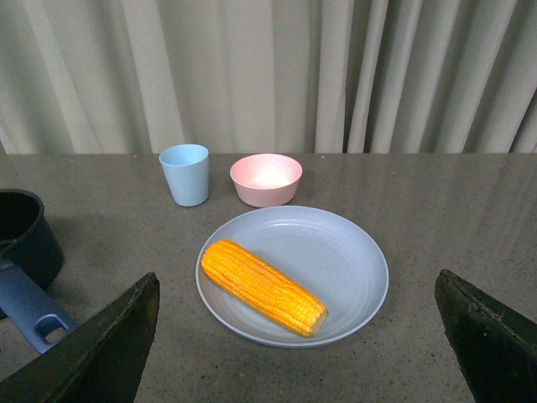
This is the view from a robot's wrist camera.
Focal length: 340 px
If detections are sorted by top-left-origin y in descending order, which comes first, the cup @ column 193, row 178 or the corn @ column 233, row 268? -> The corn
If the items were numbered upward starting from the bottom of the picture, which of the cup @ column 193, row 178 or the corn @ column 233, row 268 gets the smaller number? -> The corn
